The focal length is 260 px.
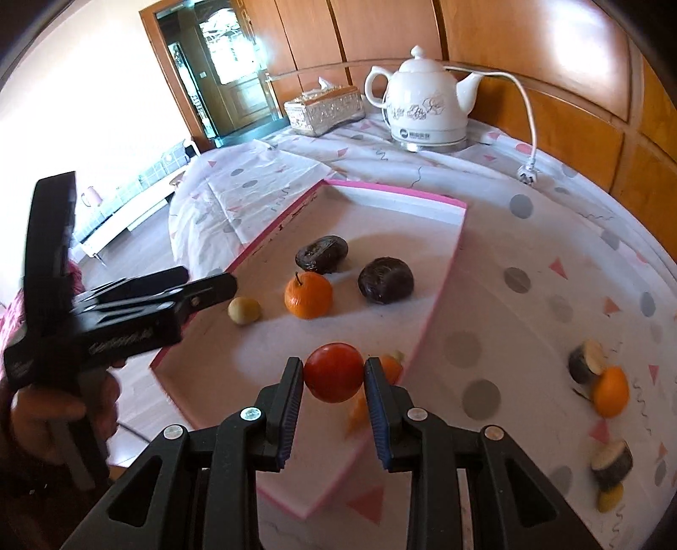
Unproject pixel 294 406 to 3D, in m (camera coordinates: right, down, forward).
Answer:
(-0.014, 0.041, 0.089)

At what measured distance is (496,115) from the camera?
1.065 feet

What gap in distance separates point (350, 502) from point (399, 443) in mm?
105

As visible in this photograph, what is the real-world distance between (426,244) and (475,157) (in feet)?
0.826

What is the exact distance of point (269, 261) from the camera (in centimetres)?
27.5

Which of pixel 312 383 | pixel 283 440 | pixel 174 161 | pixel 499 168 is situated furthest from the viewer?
pixel 174 161

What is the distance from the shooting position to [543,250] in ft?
0.681

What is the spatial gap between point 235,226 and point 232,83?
4.244 metres

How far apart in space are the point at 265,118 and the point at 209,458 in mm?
4453

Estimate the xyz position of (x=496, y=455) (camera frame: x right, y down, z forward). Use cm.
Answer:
(4.8, 4.6, 5.4)

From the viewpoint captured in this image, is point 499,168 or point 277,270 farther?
point 499,168

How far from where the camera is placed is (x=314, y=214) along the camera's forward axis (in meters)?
0.309

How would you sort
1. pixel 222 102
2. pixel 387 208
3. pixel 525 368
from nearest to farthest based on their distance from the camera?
pixel 525 368 < pixel 387 208 < pixel 222 102

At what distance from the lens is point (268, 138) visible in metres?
0.631

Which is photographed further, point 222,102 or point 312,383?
point 222,102

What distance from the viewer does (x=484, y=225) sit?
0.802 feet

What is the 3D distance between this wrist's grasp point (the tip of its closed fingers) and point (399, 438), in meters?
0.062

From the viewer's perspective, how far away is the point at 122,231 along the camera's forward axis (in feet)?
6.358

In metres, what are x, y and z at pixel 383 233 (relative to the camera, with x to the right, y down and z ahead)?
(0.053, -0.064, 0.263)

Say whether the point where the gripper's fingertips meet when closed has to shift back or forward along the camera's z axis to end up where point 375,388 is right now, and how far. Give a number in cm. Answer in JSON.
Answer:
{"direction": "back", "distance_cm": 3.5}

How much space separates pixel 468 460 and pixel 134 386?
49.44 inches

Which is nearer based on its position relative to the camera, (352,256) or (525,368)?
(525,368)

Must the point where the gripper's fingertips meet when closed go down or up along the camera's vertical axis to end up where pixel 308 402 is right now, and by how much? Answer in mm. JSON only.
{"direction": "down", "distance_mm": 40}

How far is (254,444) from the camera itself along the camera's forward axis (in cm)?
6.8

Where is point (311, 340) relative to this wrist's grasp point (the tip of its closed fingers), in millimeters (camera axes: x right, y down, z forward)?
(-18, 0, 76)

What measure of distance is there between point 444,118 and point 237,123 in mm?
4209

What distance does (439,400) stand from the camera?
0.157 metres
